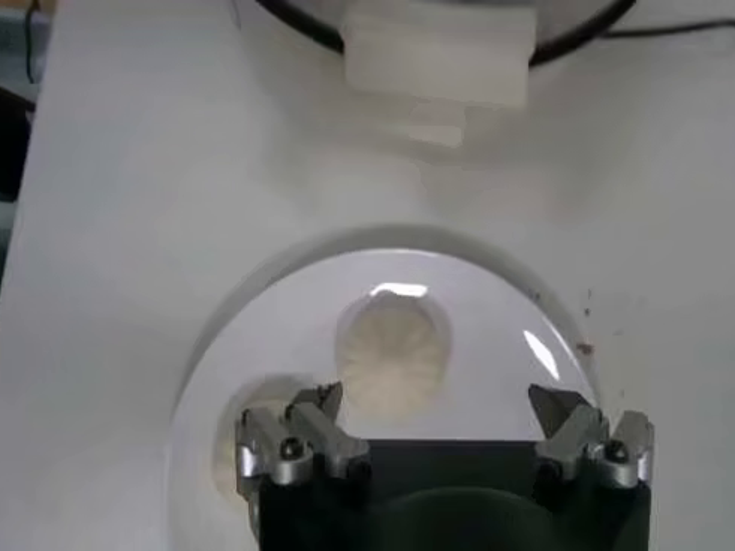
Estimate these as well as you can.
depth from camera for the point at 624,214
Maybe 400 millimetres.
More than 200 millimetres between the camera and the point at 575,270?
yes
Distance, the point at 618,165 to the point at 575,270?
Approximately 102 millimetres.
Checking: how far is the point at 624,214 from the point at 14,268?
It comes to 474 millimetres.
